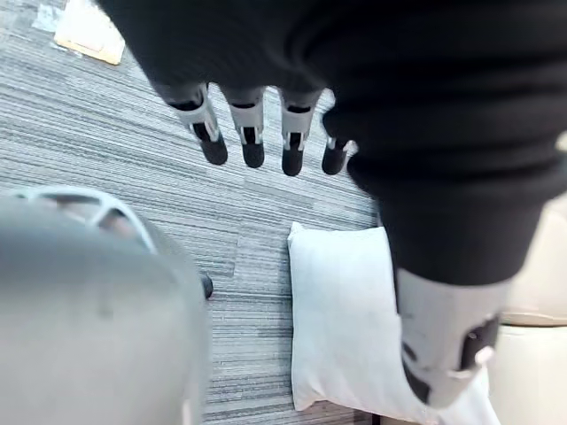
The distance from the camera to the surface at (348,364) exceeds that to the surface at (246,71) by 0.470 m.
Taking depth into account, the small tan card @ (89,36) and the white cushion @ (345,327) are 0.809 m apart.
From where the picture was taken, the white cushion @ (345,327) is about 0.555 m away.
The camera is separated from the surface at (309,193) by 0.753 m.
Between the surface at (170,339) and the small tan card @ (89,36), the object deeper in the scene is the small tan card @ (89,36).
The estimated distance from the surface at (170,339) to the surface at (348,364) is 0.511 m.
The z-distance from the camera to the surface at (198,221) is 0.599 m.
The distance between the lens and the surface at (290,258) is 0.692 m.
